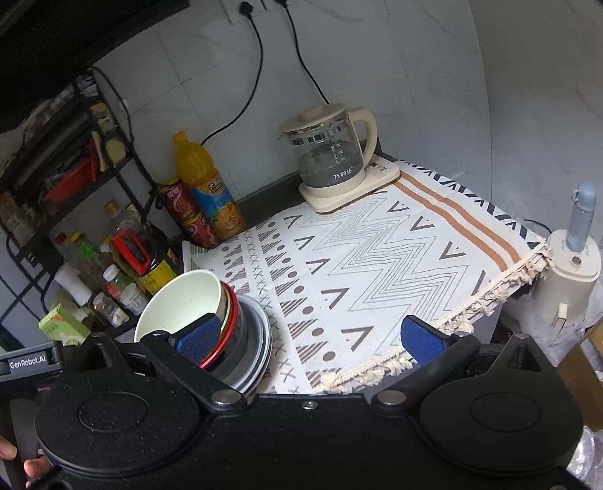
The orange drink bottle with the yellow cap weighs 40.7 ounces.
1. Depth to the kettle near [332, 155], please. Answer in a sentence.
Measured from the camera, the kettle near [332, 155] is 0.542 metres away.
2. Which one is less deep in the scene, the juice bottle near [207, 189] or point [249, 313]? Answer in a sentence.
Between the juice bottle near [207, 189] and point [249, 313], the one closer to the camera is point [249, 313].
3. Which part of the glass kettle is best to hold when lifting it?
Handle
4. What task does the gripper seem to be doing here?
It seems to be reaching toward the stacked bowls, perhaps to pick one up.
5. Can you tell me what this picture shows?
A black gripper is held over a kitchen counter with a fringed patterned cloth, a glass kettle, a stack of bowls, an orange drink bottle and a rack of condiments.
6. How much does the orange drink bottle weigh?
40.7 ounces
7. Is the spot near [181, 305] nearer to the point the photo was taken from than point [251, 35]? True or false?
true
